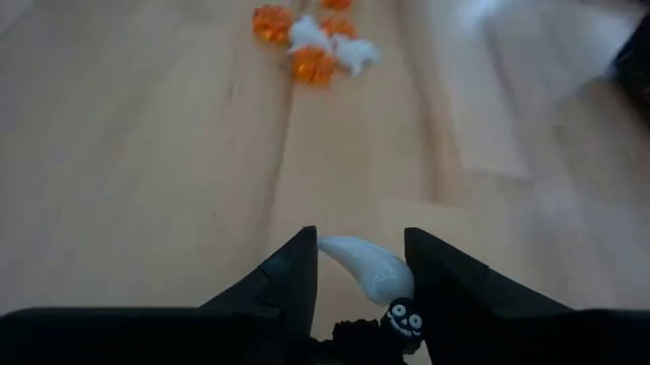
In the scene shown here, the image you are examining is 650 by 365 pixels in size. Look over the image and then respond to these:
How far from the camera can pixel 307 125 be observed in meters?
0.17

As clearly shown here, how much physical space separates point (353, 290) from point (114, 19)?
18.5 centimetres

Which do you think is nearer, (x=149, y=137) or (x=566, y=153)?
(x=149, y=137)

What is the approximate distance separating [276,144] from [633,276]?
184mm

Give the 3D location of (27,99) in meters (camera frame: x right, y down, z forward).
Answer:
(-0.126, -0.036, 0.137)

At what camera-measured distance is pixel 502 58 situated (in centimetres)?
24.6

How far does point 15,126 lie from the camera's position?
0.13m

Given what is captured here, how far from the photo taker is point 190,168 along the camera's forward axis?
0.14m

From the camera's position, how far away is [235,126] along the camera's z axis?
0.507 feet

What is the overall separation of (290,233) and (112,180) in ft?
0.24

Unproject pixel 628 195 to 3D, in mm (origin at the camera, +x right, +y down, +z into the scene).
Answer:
(177, 6, 193)

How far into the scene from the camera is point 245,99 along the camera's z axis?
165 mm

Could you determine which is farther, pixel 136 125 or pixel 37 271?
pixel 136 125

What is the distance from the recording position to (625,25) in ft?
1.11

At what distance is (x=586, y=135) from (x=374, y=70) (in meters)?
0.15

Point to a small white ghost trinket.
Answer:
(365, 266)

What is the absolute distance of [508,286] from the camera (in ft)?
0.22

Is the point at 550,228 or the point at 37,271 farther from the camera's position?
the point at 550,228
